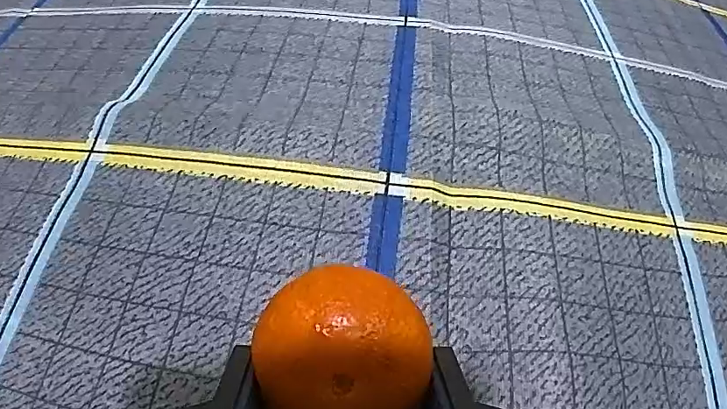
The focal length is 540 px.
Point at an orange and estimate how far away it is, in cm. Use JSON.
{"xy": [343, 331], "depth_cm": 9.9}
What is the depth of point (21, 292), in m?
0.139
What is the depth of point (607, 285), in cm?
14.4
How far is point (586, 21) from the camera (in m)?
0.248
